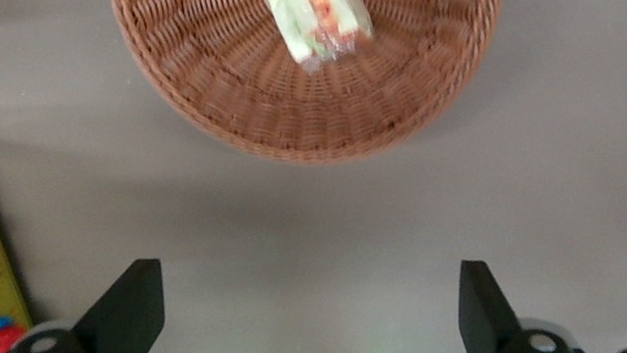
Give the sideways, vertical and forward/back distances from the fingertips to the round reddish-brown wicker basket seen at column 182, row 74.
Answer:
Left 12.9 cm, up 3.4 cm, forward 26.8 cm
